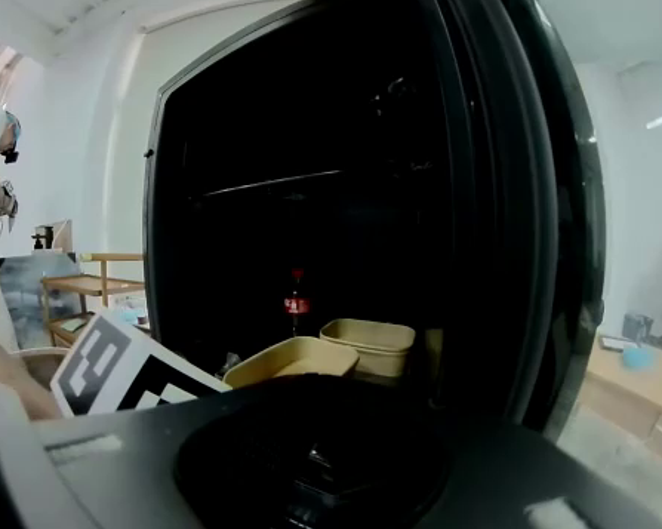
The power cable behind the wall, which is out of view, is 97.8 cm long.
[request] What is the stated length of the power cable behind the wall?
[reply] 97.8 cm
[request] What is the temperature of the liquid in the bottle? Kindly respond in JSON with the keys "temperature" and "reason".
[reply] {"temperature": null, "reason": "The temperature of the liquid cannot be determined from a photo."}
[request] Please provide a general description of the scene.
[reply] The photo shows the dark interior of a large black cabinet-like enclosure, in which a bottle with a red cap and label stands near some pale yellow containers. A board with a black-and-white square pattern is at the lower left, and dark equipment fills the foreground. White walls, a wooden cart on the left and a wooden table on the right are visible in the surrounding room.
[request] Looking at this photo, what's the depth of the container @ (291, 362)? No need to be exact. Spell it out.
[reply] Thirteen inches.
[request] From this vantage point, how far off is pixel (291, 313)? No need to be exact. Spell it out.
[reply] Seventeen inches.
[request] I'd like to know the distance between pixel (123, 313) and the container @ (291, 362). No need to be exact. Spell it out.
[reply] Fifty-three inches.
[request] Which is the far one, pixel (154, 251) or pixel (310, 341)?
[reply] Pixel (310, 341).
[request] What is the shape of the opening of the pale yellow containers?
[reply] The openings are rectangular with rounded corners.
